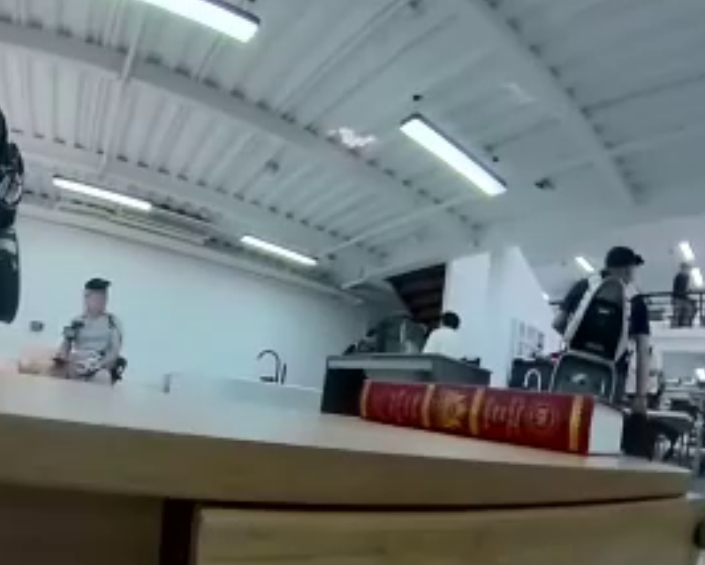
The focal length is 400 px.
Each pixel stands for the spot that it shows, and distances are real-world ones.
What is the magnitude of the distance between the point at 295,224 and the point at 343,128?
212.3cm

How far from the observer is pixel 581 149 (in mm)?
3382

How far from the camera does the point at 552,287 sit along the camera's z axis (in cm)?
523.1

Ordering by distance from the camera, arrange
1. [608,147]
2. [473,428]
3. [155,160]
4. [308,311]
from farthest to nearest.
[308,311], [155,160], [608,147], [473,428]

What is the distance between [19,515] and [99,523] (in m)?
0.02

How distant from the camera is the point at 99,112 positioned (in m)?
3.62

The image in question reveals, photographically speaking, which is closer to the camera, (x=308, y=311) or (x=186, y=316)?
(x=186, y=316)

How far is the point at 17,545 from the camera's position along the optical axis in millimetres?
72

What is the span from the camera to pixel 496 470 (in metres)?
0.12

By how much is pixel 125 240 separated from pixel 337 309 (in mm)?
3112

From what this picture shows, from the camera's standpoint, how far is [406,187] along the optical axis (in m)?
4.53

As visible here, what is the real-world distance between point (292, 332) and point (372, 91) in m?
3.48

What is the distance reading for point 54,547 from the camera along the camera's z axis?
0.252ft

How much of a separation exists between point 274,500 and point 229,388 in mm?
2338

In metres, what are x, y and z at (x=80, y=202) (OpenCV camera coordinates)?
(-3.429, -1.211, 4.731)

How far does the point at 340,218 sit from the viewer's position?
5.51 m

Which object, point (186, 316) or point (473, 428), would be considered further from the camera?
point (186, 316)

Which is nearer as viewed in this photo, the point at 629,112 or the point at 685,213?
the point at 629,112

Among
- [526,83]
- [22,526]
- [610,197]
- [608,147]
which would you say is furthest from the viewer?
[610,197]

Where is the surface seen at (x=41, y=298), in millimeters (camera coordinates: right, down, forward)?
(-3746, -31, 4190)

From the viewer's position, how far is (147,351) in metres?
4.66

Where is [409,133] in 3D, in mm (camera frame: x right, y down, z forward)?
(433, -1150, 3174)

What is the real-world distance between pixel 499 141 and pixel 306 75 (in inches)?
67.08
